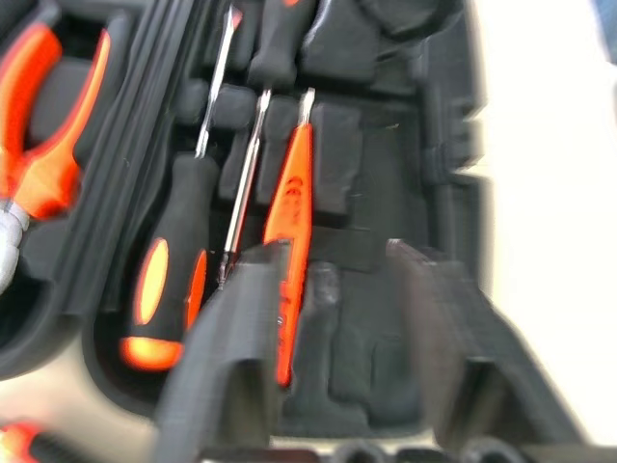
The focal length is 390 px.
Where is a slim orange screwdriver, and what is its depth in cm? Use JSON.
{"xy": [290, 217], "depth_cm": 15.4}
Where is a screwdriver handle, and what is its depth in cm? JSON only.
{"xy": [172, 272], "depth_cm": 14.1}
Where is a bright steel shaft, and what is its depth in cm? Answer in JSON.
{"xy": [232, 16], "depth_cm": 19.3}
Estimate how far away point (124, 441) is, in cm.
14.2
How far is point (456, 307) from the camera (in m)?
0.07
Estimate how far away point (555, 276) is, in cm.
18.2
